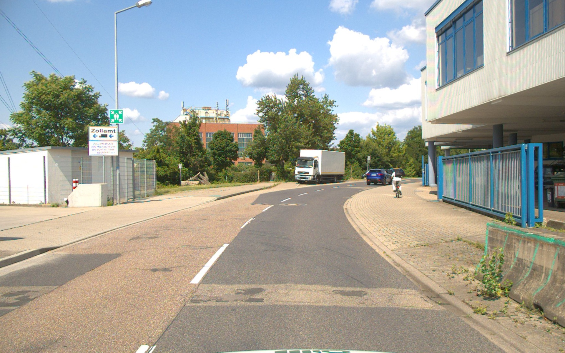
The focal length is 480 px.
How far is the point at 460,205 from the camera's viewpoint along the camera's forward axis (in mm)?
19551

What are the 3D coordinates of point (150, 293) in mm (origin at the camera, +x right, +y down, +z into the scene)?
(-1782, 1488, 6189)

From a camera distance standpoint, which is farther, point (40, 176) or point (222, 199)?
point (222, 199)

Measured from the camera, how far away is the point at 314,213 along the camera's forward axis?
18.1 meters

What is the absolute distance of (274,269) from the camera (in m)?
7.74

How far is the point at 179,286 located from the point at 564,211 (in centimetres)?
1554

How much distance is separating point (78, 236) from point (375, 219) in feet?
29.8

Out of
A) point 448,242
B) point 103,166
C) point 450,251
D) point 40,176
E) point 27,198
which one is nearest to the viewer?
point 450,251

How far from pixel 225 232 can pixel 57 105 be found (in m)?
36.1

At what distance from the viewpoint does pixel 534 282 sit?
581 centimetres

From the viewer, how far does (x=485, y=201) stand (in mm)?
15730

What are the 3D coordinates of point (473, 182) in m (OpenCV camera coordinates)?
(6.92, 0.30, 17.62)

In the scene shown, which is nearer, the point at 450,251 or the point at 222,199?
the point at 450,251

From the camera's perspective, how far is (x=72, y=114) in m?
44.0

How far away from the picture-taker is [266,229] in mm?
13175

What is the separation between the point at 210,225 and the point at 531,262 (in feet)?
31.5

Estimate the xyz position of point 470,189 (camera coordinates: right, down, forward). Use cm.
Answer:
(680, 57, 1759)

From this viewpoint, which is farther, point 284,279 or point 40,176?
point 40,176

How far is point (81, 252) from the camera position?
9.69m

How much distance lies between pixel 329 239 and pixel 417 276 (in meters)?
3.75

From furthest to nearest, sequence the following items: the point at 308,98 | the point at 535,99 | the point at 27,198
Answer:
the point at 308,98
the point at 27,198
the point at 535,99

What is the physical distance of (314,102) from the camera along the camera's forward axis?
56095mm

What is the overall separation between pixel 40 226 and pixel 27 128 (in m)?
34.2
